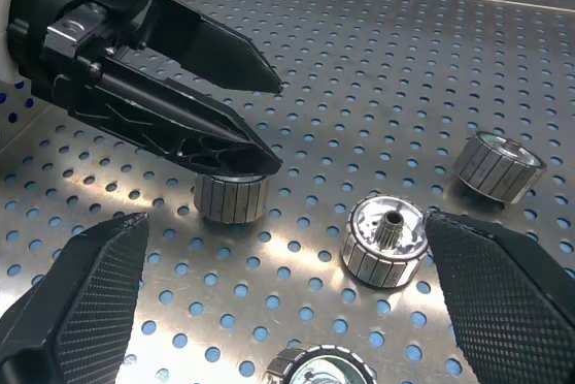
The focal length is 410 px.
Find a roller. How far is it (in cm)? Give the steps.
Pixel: (232, 196)
Edges: (194, 198), (264, 201)
Span in the image = sqrt((264 - 194)^2 + (201 - 198)^2) = 70 px
Actual span: about 3.5 cm
Distance = focal length * actual span / span in the image = 410 * 3.5 / 70 = 20.5 cm
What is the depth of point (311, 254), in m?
0.206
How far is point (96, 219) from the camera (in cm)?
22.1
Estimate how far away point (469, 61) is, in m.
0.315
